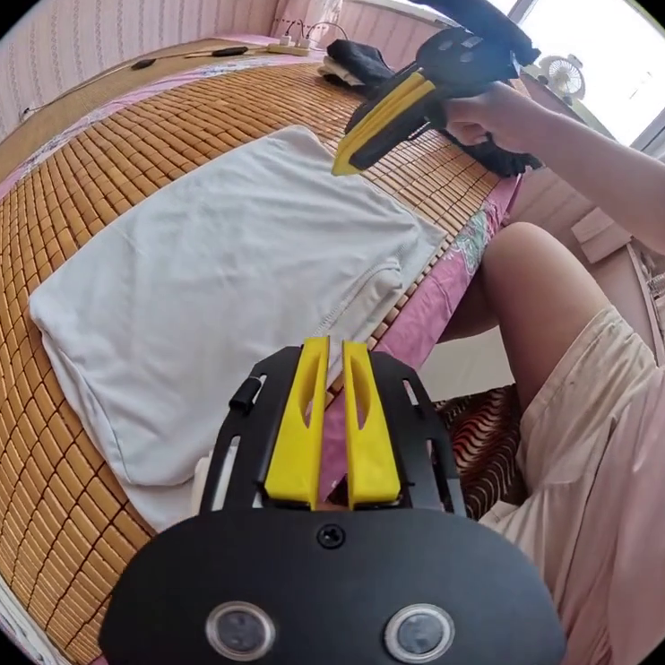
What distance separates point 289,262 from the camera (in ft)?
0.929

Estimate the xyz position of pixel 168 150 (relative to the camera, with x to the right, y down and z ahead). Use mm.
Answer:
(-299, -329, 328)

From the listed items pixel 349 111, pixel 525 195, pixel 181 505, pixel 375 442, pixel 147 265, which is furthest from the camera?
pixel 525 195

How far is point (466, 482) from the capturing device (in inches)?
10.81

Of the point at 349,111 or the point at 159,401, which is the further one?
the point at 349,111

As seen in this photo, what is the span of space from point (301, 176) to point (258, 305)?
0.229 m

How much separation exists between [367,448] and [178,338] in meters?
0.229

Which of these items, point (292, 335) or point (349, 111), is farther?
point (349, 111)

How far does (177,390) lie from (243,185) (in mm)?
287

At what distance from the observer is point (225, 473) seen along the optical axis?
0.206 feet

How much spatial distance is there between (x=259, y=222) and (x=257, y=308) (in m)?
0.122

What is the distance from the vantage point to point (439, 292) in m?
0.335

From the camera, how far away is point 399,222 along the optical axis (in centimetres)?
34.5

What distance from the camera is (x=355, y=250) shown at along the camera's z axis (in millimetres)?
309

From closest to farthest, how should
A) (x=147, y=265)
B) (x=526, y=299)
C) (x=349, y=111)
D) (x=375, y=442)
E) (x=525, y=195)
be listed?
(x=375, y=442) < (x=147, y=265) < (x=526, y=299) < (x=349, y=111) < (x=525, y=195)

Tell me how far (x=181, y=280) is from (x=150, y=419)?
14.7 cm

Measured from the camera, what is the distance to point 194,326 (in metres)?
0.234

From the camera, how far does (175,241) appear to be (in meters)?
0.260

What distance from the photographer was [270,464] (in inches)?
2.59

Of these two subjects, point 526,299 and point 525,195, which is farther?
point 525,195

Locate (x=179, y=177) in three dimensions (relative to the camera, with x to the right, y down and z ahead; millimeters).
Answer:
(-240, -241, 310)

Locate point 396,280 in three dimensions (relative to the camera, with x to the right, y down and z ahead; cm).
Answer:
(8.0, -6.5, 30.5)

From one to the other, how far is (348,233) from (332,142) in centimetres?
25.1
